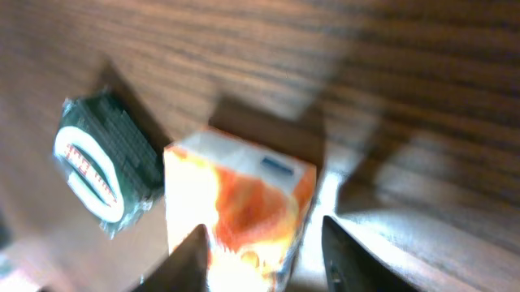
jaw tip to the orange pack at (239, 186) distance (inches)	0.9
